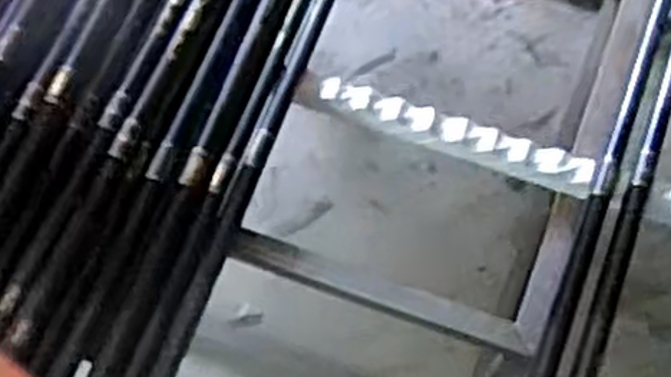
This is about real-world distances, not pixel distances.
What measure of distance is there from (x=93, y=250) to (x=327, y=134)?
606mm

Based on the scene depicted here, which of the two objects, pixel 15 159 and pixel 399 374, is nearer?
pixel 15 159

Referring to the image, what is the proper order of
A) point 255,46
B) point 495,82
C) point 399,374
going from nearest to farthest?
point 255,46 → point 399,374 → point 495,82

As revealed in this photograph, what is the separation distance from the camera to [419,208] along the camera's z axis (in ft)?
4.288

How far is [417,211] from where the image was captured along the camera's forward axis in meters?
1.309

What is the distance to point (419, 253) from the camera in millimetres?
1297

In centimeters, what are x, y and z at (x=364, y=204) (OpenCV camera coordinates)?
(3.9, 2.2, 132.6)

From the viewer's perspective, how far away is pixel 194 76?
80.4cm

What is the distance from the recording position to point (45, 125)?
0.773m

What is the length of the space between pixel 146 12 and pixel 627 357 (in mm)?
745

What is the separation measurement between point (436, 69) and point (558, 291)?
0.639 m

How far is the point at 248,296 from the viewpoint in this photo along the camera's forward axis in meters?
1.264

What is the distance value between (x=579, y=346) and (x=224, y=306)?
60.4 centimetres

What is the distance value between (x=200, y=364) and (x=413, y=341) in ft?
0.885

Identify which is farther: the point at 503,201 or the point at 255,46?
the point at 503,201

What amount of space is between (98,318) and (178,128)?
0.160 m

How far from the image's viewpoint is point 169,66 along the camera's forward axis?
31.48 inches

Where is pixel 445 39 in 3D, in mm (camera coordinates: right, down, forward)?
(151, -204, 1395)

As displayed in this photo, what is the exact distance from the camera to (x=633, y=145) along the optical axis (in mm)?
793

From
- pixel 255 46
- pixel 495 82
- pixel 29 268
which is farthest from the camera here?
pixel 495 82

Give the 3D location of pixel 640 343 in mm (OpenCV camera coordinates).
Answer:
(377, 192, 1228)

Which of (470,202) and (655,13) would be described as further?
(470,202)

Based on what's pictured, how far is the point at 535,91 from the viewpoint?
1360 millimetres
